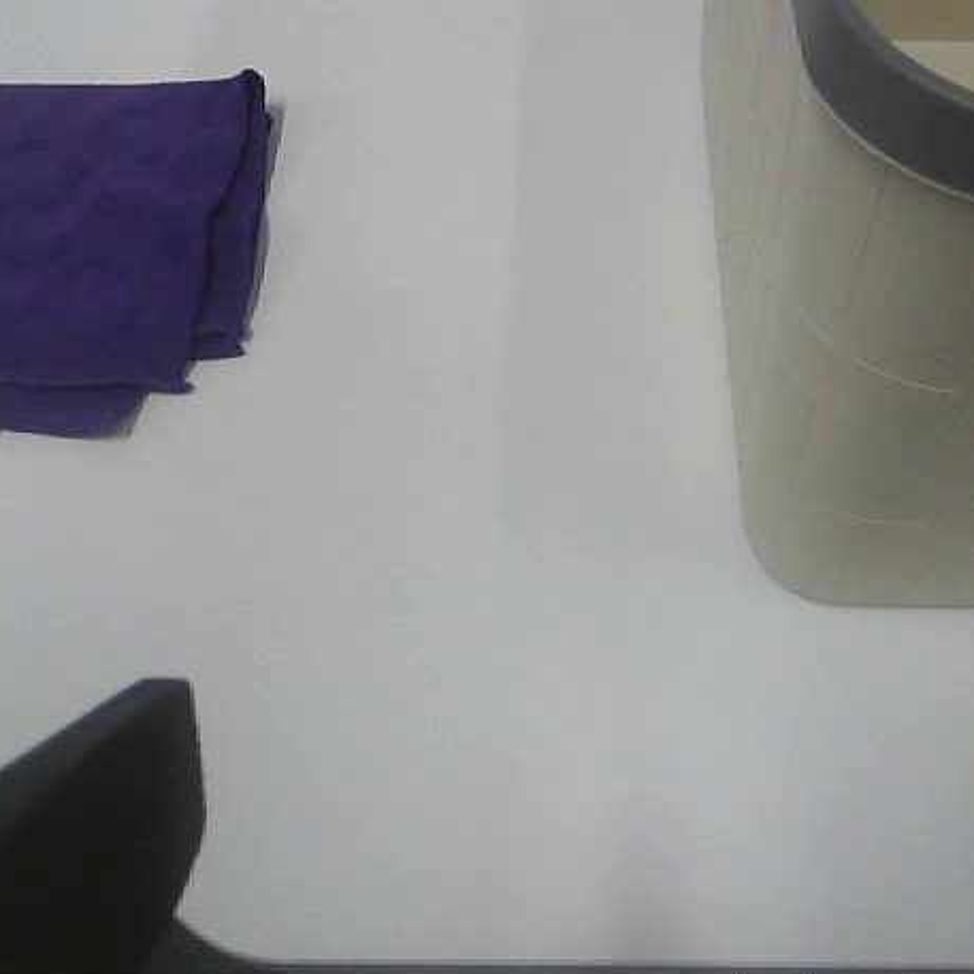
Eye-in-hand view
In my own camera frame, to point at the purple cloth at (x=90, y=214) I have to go up.
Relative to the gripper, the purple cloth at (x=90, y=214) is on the left.
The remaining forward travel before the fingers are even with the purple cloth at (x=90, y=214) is 35.3cm.
